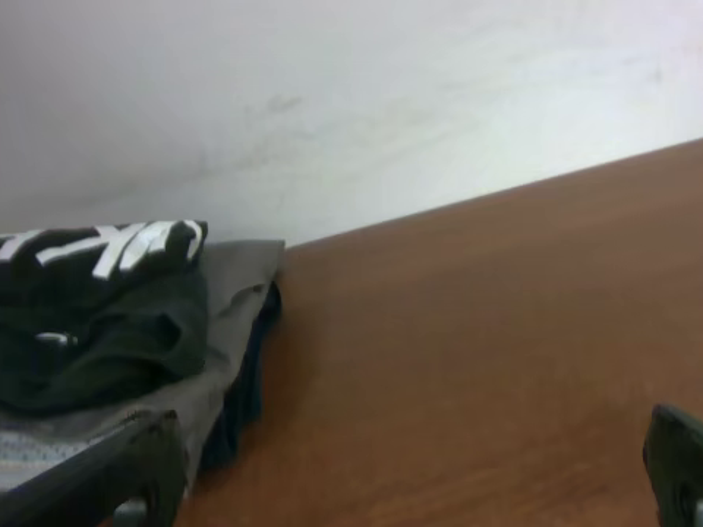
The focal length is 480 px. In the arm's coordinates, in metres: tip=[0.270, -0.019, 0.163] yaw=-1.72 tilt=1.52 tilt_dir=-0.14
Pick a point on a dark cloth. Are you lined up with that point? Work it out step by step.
Dark cloth: pixel (239, 415)
Where the gripper would land if it went straight down: below the picture
Error right in the picture ≈ -0.166 m
Error up in the picture ≈ 0.179 m
Picture right, in the arm's axes = (cos(yaw), sin(yaw)) = (cos(-1.72), sin(-1.72)) = (-0.149, -0.989)
Picture up, in the arm's axes = (-sin(yaw), cos(yaw)) = (0.989, -0.149)
Move = error right × picture right + error up × picture up = -0.166 × (-0.149, -0.989) + 0.179 × (0.989, -0.149) = (0.202, 0.138) m
Target = tip + move = (0.270, -0.019) + (0.202, 0.138) = (0.472, 0.119) m
Length of the move = √(0.202² + 0.138²) = 0.245 m
Lined up (within 0.02 m)? 0.245 ≥ 0.02, so no
